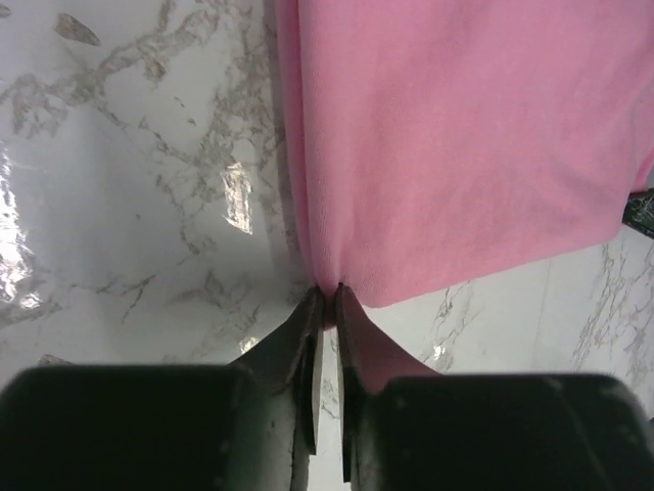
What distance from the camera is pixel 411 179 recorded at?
15.3cm

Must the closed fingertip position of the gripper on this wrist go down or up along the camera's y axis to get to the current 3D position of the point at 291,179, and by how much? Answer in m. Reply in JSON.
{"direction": "up", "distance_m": 0.041}

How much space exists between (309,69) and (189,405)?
11.3 cm

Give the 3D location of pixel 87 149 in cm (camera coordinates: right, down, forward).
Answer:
(-6.4, -2.6, 10.4)

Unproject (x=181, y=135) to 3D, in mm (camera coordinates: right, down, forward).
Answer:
(-43, -32, 114)

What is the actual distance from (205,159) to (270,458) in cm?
9.2

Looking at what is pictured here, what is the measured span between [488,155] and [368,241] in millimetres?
65

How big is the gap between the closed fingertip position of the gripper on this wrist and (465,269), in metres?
0.068

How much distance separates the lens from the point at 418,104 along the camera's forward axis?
145 millimetres

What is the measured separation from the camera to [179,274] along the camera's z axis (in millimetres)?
124

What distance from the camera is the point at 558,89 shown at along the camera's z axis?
0.175 m

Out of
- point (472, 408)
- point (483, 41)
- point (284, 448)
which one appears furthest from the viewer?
point (483, 41)

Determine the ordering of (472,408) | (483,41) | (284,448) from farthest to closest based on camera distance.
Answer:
(483,41), (284,448), (472,408)

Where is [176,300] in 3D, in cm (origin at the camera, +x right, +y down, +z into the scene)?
(-4.9, 1.7, 12.6)

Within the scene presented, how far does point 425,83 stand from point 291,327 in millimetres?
100

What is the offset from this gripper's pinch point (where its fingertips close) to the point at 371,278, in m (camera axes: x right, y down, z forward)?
(0.017, -0.006, 0.007)

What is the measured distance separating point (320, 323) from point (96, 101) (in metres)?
0.087

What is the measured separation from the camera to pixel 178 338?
129 millimetres

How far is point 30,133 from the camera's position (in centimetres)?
9.7

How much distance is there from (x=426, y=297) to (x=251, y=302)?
0.277 feet

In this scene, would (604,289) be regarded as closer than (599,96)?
No

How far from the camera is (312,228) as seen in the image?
0.139 meters

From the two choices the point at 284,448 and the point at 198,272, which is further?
the point at 198,272

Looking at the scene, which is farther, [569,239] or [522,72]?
[569,239]

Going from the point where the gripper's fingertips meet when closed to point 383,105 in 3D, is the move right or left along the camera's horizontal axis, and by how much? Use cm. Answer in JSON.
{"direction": "right", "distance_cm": 2.0}

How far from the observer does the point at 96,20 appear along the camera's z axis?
98 millimetres

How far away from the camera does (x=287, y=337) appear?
0.096 meters
